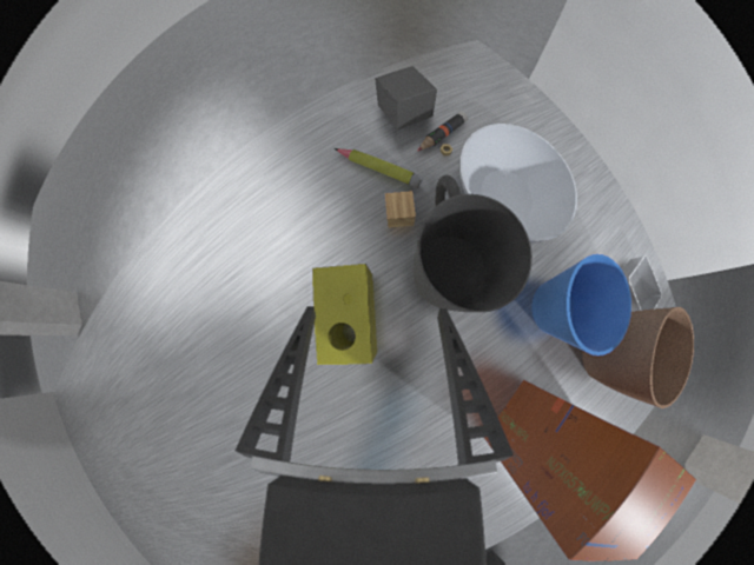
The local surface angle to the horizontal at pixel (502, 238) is 89°.
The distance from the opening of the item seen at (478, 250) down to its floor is 9.4 centimeters.
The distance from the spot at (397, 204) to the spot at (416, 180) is 4.1 centimeters.
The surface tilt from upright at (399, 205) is 90°.
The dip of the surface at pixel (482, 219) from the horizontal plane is 89°.
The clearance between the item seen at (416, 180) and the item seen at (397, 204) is 1.5 centimeters.
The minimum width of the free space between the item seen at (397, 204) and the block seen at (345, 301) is 5.1 centimeters.
